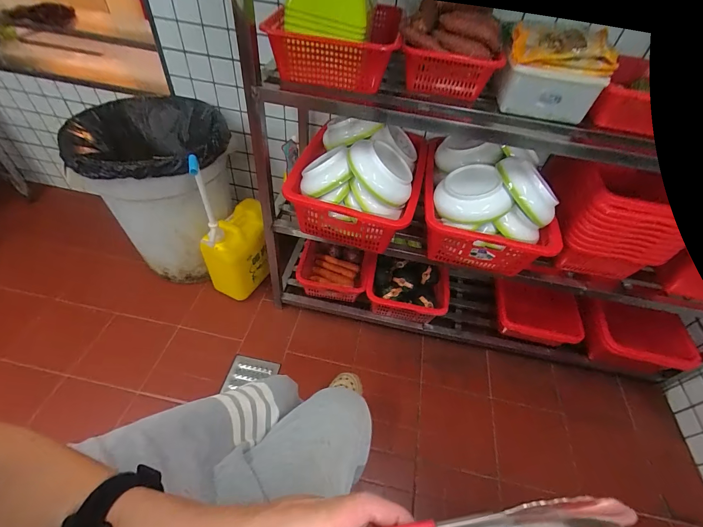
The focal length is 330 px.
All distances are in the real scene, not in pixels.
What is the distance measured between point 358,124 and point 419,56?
0.378 m

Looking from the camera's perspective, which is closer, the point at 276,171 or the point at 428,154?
the point at 428,154

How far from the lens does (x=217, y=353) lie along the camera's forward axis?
1.471 m

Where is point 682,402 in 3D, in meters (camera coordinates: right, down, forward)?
(1.367, 0.574, 1.360)

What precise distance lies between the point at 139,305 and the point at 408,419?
158.7 cm

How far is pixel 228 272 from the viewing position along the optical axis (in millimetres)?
1516

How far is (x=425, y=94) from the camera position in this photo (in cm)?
89.2

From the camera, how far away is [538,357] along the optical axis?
4.745ft

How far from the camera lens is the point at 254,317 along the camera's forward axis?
5.392 feet

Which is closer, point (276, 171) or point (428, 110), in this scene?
point (428, 110)

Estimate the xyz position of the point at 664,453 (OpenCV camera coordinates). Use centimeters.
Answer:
(122.1, 74.0, 128.4)

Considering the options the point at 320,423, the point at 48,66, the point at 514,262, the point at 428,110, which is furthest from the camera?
the point at 48,66

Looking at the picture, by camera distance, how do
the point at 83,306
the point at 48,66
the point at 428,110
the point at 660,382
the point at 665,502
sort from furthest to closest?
1. the point at 48,66
2. the point at 83,306
3. the point at 660,382
4. the point at 665,502
5. the point at 428,110

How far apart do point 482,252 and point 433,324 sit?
0.647 m

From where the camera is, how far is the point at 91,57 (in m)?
2.007

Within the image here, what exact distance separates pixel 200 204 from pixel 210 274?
1.366 ft

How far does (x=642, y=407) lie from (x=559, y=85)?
4.613ft

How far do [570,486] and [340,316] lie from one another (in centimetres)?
108.0

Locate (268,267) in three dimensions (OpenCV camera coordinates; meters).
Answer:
(-0.388, 0.019, 1.537)

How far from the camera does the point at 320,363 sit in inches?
56.72

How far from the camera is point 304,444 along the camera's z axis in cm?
46.5

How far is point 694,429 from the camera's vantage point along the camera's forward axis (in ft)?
4.267

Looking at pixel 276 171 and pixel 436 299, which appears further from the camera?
pixel 276 171
